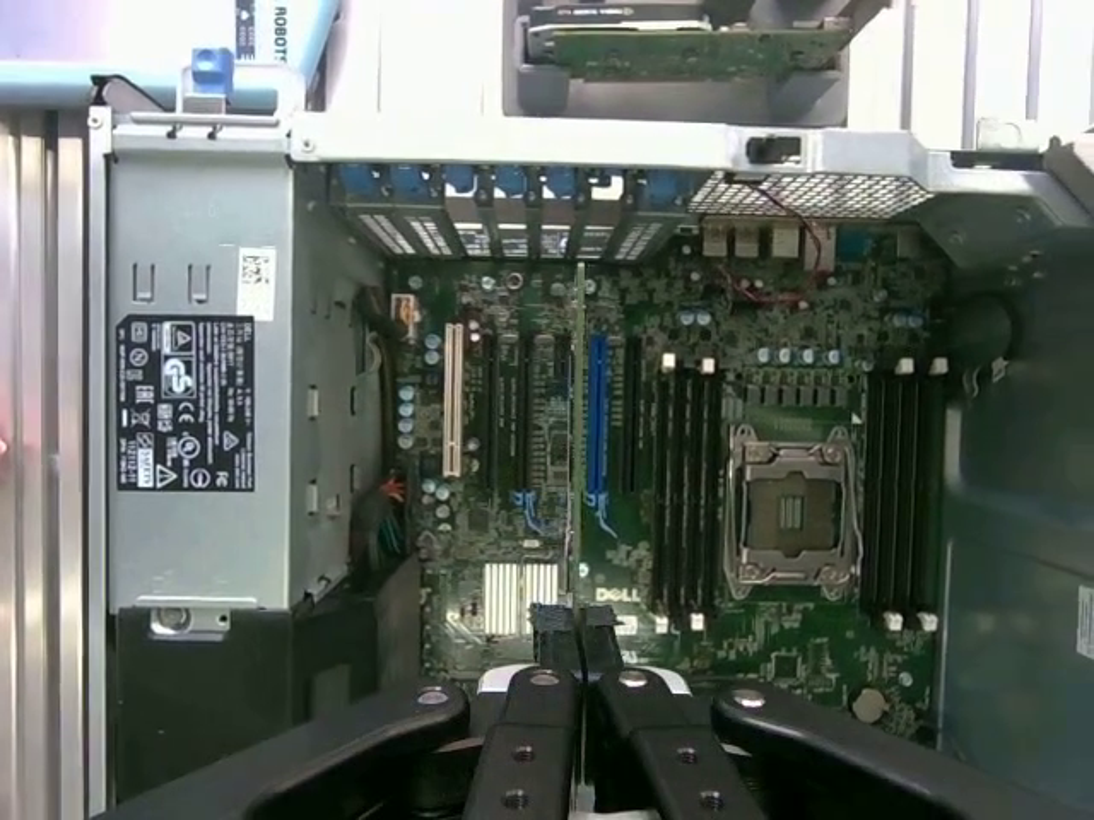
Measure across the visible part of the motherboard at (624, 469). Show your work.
Physical size ≈ 30.8 cm
Endpoints: (398, 462), (926, 480)
Size in pixels = √((926 - 398)² + (480 - 462)²) = 528 px
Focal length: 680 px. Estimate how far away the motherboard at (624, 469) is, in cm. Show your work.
Distance = focal length × physical size / size in pixels = 680 × 30.8 / 528 = 39.7 cm
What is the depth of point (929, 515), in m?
0.395
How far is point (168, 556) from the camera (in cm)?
24.4
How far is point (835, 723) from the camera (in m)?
0.092
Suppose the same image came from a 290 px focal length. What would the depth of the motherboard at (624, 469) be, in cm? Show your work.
Distance = focal length × physical size / size in pixels = 290 × 30.8 / 528 = 16.9 cm
